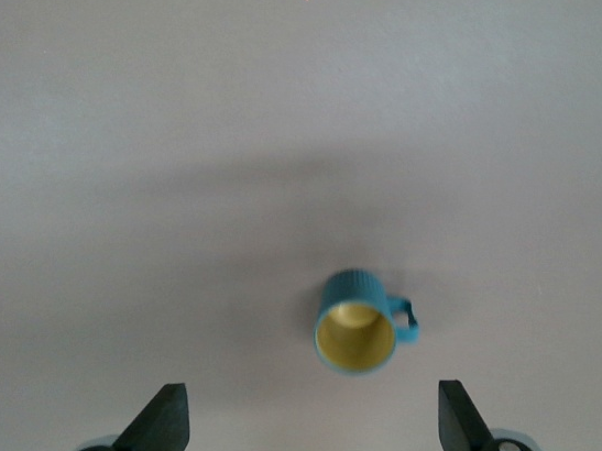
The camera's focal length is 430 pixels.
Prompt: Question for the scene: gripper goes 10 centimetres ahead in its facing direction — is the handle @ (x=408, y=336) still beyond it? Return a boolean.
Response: True

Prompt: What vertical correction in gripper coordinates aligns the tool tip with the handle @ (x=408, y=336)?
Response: 9.1 centimetres down

